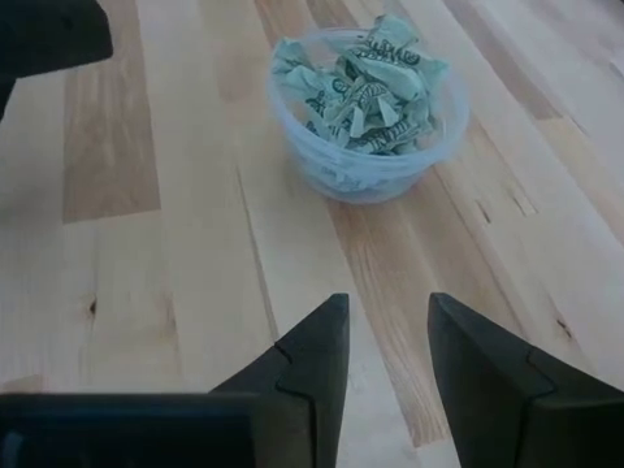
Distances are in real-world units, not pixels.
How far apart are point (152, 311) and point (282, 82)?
0.127 m

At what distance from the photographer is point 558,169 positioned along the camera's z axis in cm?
27.8

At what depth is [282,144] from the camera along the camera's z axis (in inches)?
10.42

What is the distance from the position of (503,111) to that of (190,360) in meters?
0.273

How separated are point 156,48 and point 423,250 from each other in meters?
0.229

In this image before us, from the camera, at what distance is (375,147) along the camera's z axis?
21.0 centimetres

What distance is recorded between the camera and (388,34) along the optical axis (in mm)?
234

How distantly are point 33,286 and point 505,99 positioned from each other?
32.4 cm

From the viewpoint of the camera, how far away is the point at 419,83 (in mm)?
203

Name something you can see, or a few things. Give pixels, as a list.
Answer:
- clear cup (368, 111)

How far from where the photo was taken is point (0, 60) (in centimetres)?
14.3

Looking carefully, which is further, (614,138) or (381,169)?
(614,138)

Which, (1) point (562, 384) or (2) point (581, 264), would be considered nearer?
(1) point (562, 384)

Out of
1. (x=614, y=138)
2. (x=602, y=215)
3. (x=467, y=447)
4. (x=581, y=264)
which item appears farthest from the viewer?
(x=614, y=138)

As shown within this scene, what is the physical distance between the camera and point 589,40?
378 mm

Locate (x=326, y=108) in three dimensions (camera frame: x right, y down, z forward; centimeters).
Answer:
(0.8, -6.3, 21.3)

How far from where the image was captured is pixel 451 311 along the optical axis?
0.297 ft

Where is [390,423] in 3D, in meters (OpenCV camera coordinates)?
(0.035, 0.083, 0.182)
